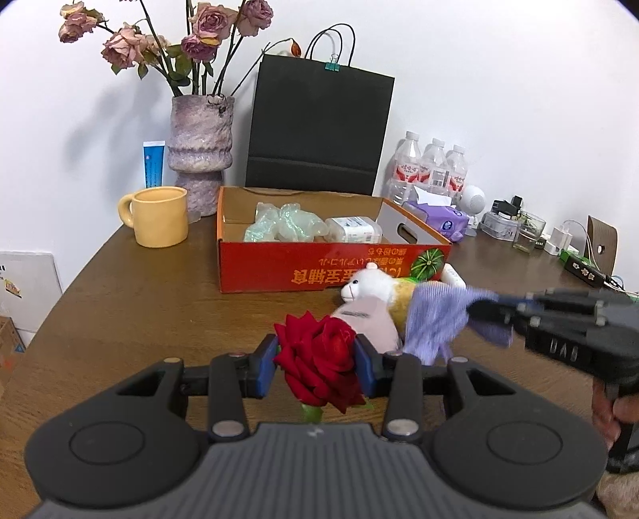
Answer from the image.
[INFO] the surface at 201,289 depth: 35.3 centimetres
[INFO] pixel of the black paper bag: 318,128
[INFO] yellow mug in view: Y
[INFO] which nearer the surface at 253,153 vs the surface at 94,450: the surface at 94,450
